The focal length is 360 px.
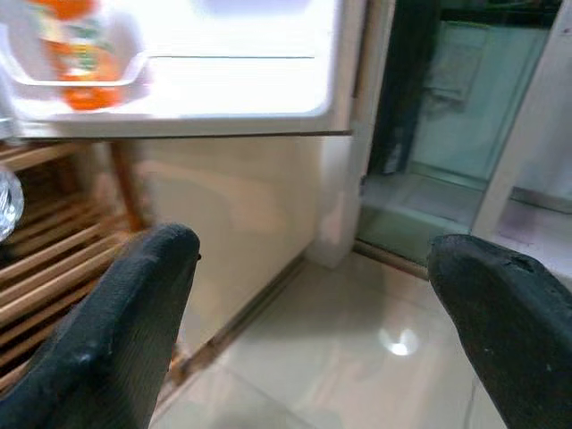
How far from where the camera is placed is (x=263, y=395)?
835 mm

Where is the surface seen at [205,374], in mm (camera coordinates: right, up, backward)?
(-192, -392, -860)

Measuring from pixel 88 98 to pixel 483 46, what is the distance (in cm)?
111.1

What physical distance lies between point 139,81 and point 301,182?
0.62 meters

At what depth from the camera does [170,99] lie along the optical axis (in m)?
0.37

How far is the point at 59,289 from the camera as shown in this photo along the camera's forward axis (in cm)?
50.3

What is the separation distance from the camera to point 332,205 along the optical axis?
3.474 ft

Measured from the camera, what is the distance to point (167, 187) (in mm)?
579

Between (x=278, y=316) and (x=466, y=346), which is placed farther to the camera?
(x=278, y=316)

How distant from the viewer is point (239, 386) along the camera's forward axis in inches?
33.28

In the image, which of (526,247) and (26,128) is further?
(526,247)

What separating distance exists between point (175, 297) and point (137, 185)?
0.52m

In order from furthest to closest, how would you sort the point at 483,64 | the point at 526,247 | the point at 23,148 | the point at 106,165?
the point at 526,247 > the point at 483,64 > the point at 106,165 > the point at 23,148

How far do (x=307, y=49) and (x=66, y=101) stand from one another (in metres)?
0.24

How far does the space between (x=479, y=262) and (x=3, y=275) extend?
0.61 m

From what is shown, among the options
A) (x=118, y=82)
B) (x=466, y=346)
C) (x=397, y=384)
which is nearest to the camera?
(x=466, y=346)

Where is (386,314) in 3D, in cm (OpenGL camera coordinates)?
(28.8, -29.6, -102.4)

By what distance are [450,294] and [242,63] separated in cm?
34.4

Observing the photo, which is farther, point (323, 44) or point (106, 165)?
point (106, 165)

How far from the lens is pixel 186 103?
0.37m

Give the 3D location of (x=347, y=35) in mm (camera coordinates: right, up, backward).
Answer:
(61, 172, -353)

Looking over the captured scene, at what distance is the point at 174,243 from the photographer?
0.284 ft

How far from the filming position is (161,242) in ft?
0.27
